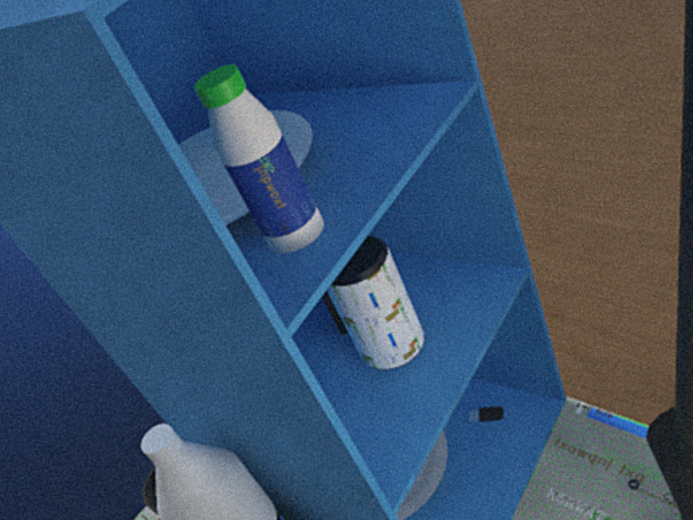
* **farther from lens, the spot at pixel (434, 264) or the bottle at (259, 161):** the spot at pixel (434, 264)
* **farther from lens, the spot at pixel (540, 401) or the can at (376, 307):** the spot at pixel (540, 401)
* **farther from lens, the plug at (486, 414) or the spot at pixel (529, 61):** the spot at pixel (529, 61)
